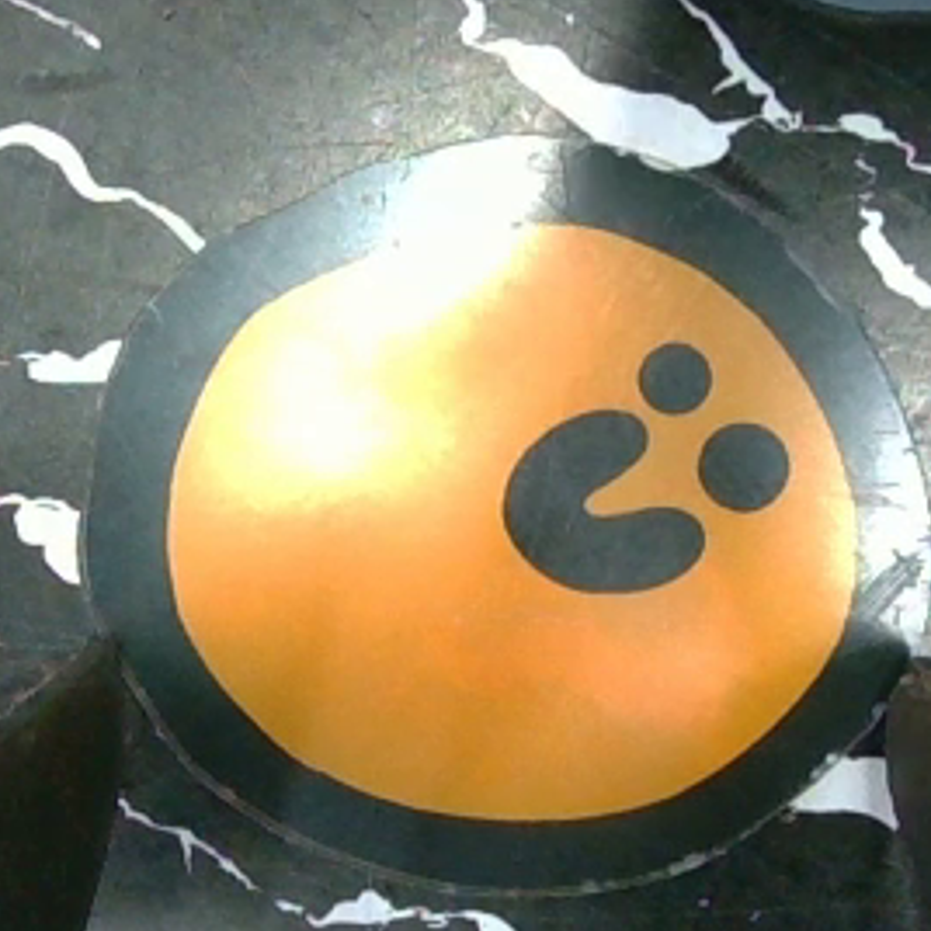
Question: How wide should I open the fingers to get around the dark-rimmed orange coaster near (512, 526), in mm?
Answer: 88 mm

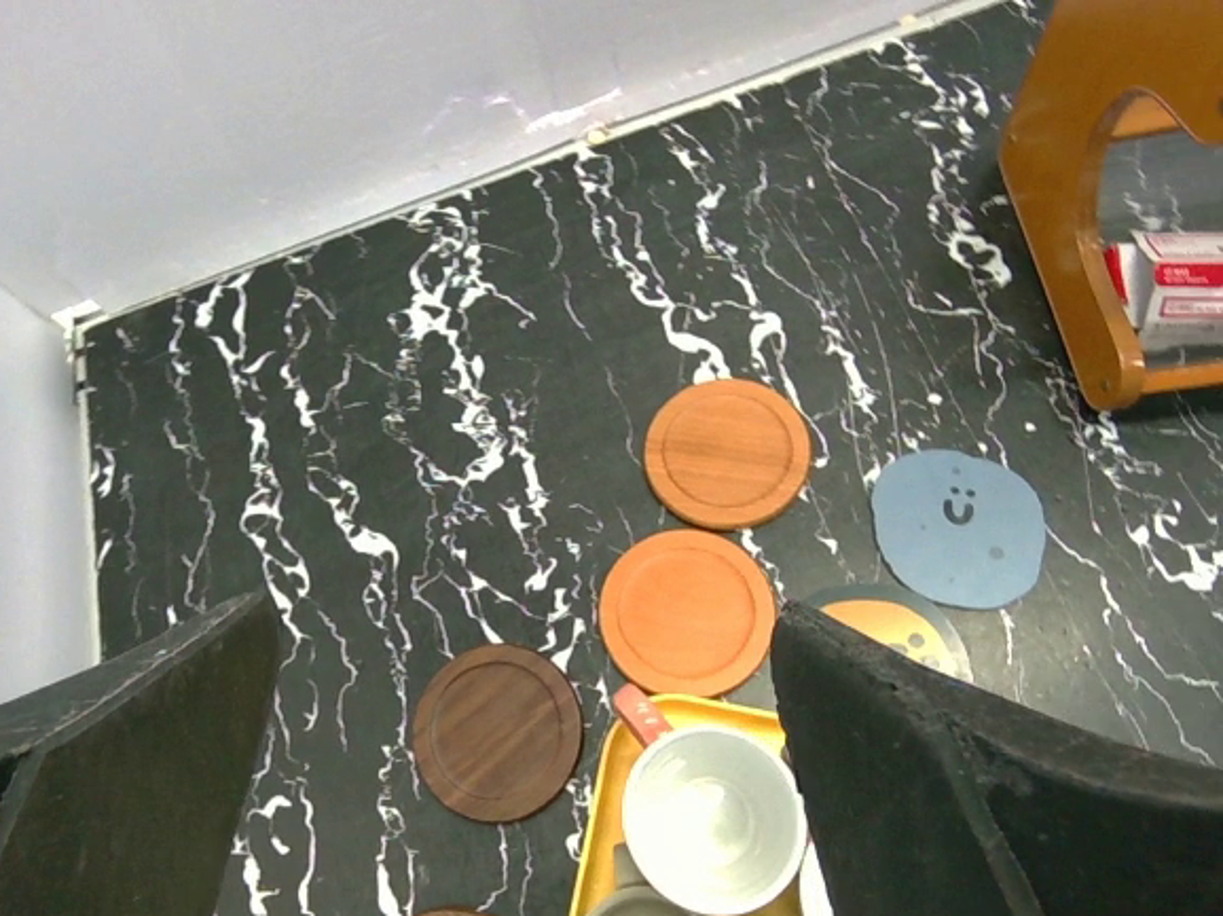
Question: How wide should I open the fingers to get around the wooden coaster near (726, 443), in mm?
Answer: 87 mm

